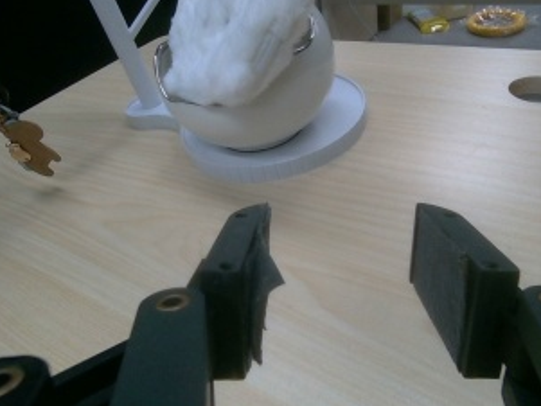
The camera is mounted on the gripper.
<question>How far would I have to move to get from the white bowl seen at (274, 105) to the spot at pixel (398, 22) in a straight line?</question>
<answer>About 222.5 centimeters.</answer>
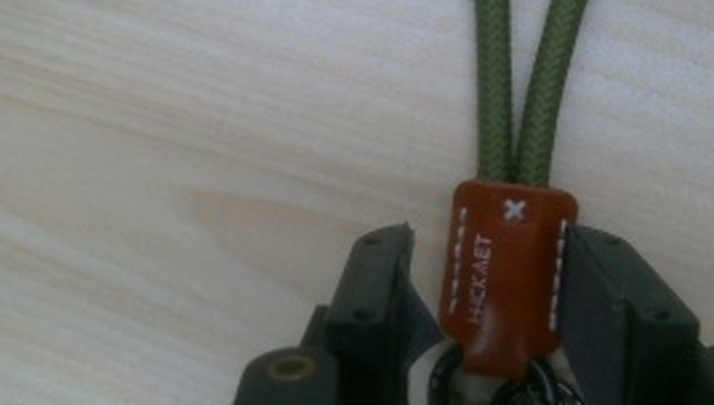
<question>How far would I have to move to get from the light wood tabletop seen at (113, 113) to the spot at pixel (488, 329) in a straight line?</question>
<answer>About 9.7 centimeters.</answer>
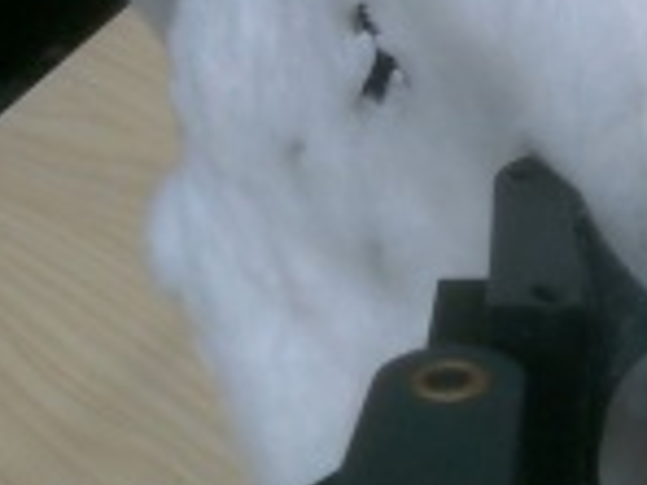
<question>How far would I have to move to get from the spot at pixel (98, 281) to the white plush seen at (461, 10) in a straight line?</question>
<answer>About 36.5 centimeters.</answer>
